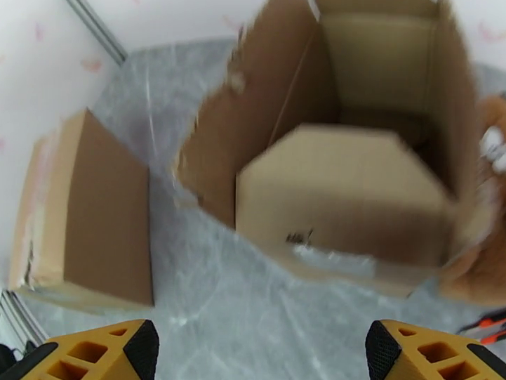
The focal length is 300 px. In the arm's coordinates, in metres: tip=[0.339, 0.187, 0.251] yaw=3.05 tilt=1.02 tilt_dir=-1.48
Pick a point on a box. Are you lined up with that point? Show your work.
Box: at (80, 256)
Spot straight below the gripper: (324, 338)
Gap right in the image ≈ -0.217 m
Gap up in the image ≈ 0.065 m
Image right, in the arm's axes = (cos(yaw), sin(yaw)) = (cos(3.05), sin(3.05)) = (-0.996, 0.091)
Image up, in the arm's axes = (-sin(yaw), cos(yaw)) = (-0.091, -0.996)
Move = gap right × image right + gap up × image up = -0.217 × (-0.996, 0.091) + 0.065 × (-0.091, -0.996) = (0.210, -0.084) m
Target = tip + move = (0.339, 0.187) + (0.210, -0.084) = (0.549, 0.103) m
Length of the move = √(0.210² + (-0.084)²) = 0.226 m
Lined up (within 0.02 m)? 0.226 ≥ 0.02, so no
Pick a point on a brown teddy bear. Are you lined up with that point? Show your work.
Brown teddy bear: at (490, 274)
Spot straight below the gripper: (324, 338)
Gap right in the image ≈ 0.172 m
Gap up in the image ≈ 0.028 m
Image right, in the arm's axes = (cos(yaw), sin(yaw)) = (cos(3.05), sin(3.05)) = (-0.996, 0.091)
Image up, in the arm's axes = (-sin(yaw), cos(yaw)) = (-0.091, -0.996)
Move = gap right × image right + gap up × image up = 0.172 × (-0.996, 0.091) + 0.028 × (-0.091, -0.996) = (-0.174, -0.012) m
Target = tip + move = (0.339, 0.187) + (-0.174, -0.012) = (0.165, 0.175) m
Length of the move = √((-0.174)² + (-0.012)²) = 0.174 m
Lined up (within 0.02 m)? 0.174 ≥ 0.02, so no
